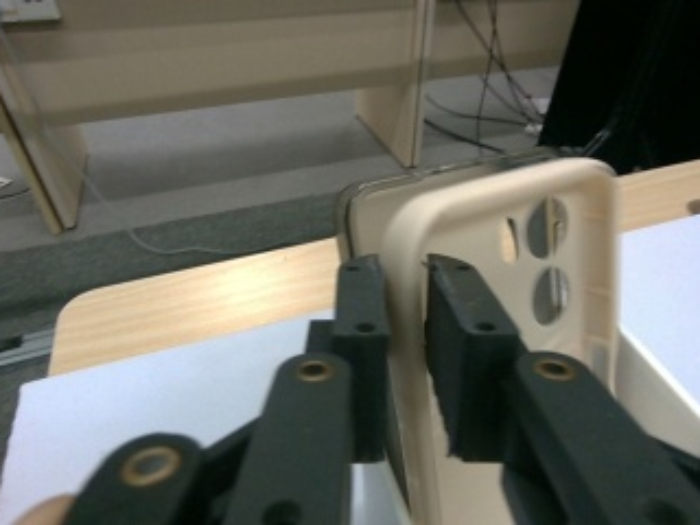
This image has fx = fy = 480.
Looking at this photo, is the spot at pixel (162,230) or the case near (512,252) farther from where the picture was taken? The spot at pixel (162,230).
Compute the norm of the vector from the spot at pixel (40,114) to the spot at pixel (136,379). About 1.42 m.
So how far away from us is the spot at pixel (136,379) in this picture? About 0.27 m.
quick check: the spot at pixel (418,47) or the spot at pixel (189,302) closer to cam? The spot at pixel (189,302).
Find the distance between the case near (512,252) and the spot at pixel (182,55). About 1.47 m.
